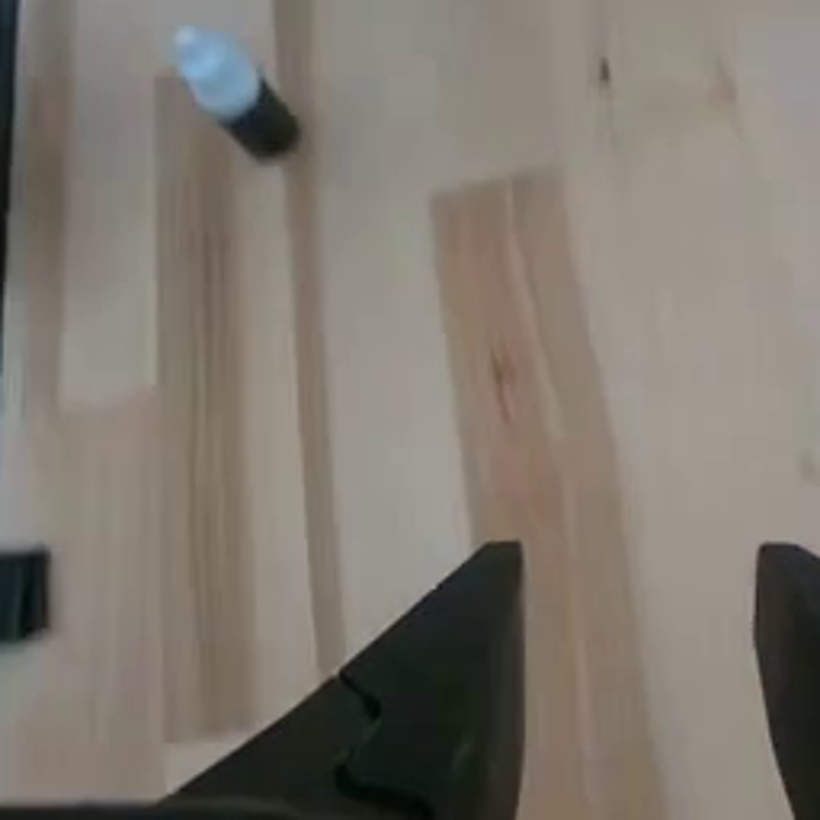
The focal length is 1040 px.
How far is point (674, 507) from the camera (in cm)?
25.2
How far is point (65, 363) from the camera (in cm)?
31.2
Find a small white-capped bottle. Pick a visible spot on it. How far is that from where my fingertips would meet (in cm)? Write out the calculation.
Where the fingertips would meet: pixel (642, 582), depth ≈ 10.9 cm
Small white-capped bottle: pixel (222, 75), depth ≈ 28.5 cm
Forward = object depth - fingertip depth = 28.5 - 10.9 = 17.6 cm
Right of the fingertips ≈ -9.8 cm
Down from the fingertips ≈ -10.9 cm
Straight-line distance = sqrt(forward^2 + right^2 + down^2) = sqrt(17.6^2 + (-9.8)^2 + (-10.9)^2) = 22.9 cm
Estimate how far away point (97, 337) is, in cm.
31.2
